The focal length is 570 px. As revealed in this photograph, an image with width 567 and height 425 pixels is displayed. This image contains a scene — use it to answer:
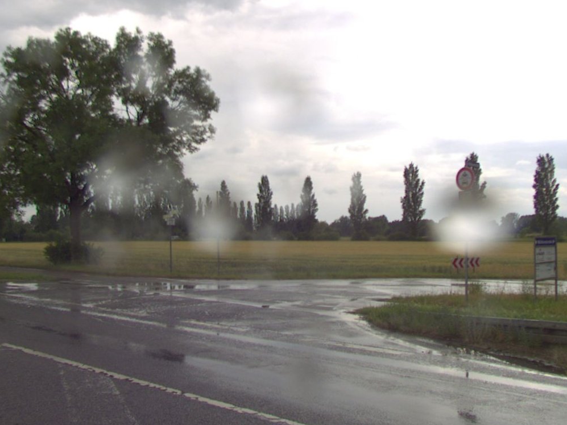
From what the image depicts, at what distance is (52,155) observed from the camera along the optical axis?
1122 inches

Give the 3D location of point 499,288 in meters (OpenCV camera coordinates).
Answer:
(6.02, 2.09, 16.02)

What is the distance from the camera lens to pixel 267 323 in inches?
415

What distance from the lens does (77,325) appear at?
32.3ft

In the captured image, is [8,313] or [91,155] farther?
[91,155]

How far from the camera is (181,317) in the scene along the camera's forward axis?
438 inches

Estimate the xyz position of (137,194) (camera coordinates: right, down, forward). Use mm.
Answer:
(-9754, -1137, 37614)

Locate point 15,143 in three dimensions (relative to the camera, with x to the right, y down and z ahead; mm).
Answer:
(-15528, -3890, 32443)

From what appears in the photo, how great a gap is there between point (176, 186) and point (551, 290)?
57.2 feet

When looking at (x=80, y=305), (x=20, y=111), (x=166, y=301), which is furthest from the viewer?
(x=20, y=111)

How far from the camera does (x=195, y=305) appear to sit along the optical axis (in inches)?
539

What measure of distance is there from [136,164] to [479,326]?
2006cm

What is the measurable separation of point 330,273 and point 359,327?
20303mm

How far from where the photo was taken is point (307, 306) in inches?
548

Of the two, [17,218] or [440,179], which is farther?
[17,218]

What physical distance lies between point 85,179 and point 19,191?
12.1 metres

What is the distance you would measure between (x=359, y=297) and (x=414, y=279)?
10.9 metres

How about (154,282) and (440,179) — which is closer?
(440,179)

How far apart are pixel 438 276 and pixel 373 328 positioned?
18.5 metres

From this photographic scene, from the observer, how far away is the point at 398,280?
25.9m

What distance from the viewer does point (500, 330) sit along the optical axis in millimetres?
8890

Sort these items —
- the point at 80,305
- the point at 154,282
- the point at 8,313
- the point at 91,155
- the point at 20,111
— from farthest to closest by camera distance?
the point at 20,111
the point at 91,155
the point at 154,282
the point at 80,305
the point at 8,313

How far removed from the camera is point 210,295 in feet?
53.5
